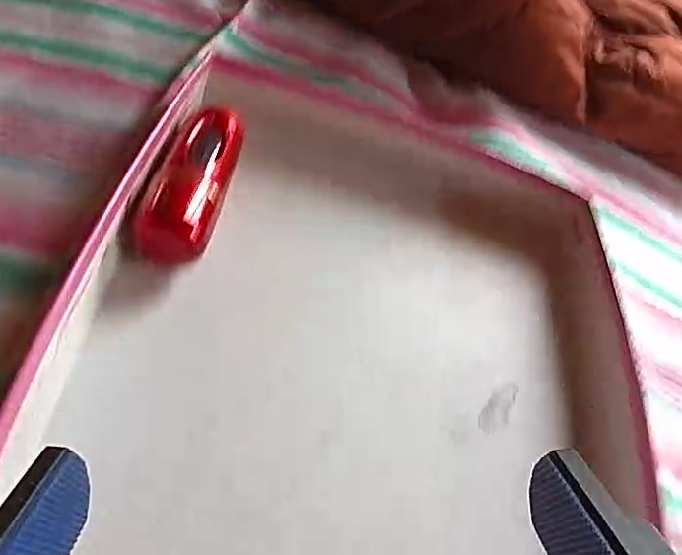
Work out how far the spot at pixel (497, 40) is from the camera's viewpoint. [mm]
Answer:
343 millimetres
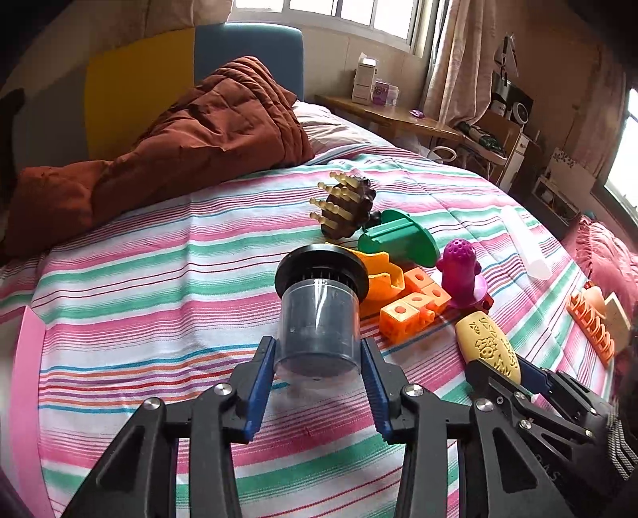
Work out how far the spot at pixel (302, 183) is from the camera's viewpoint. [mm]
Answer:
290 millimetres
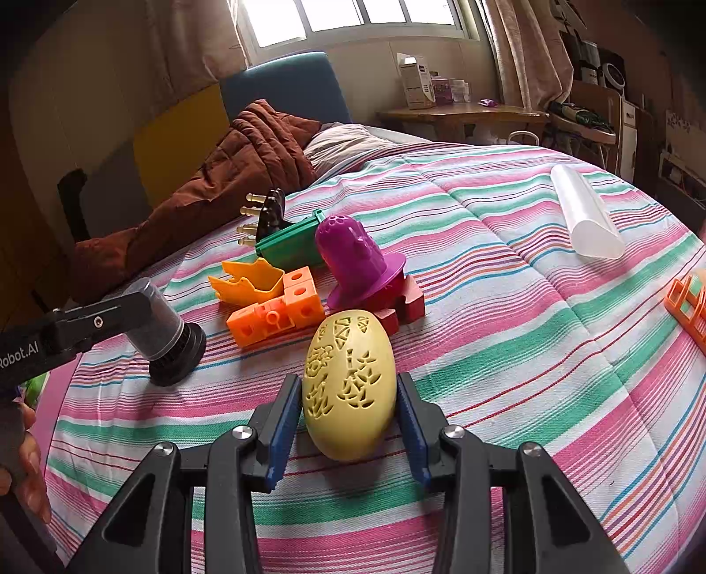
Work out how far the spot at pixel (377, 142) is from the camera's viewpoint. [mm]
Answer:
425 millimetres
